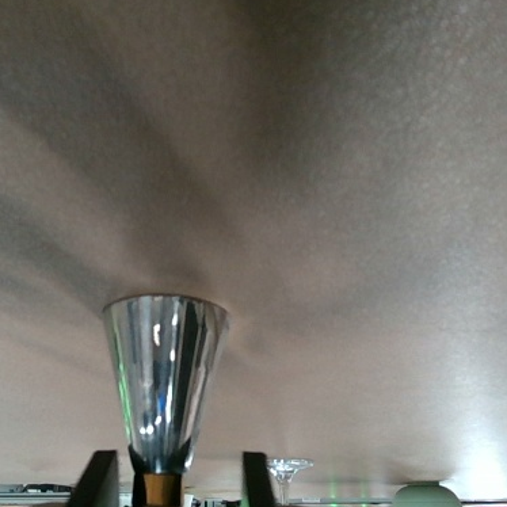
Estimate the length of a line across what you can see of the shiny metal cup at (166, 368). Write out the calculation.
Real size ≈ 4.8 cm
Endpoints: (166, 296), (166, 472)
Size in the image = 472 - 296 = 176 px
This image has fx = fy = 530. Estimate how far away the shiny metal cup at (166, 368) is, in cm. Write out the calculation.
Depth = focal length · real size / size in the image = 530 · 4.8 / 176 = 14.5 cm
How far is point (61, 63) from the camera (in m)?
0.072
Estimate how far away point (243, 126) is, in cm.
8.4
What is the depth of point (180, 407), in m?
0.143
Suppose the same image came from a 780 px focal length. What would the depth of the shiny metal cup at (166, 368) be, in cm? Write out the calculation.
Depth = focal length · real size / size in the image = 780 · 4.8 / 176 = 21.3 cm
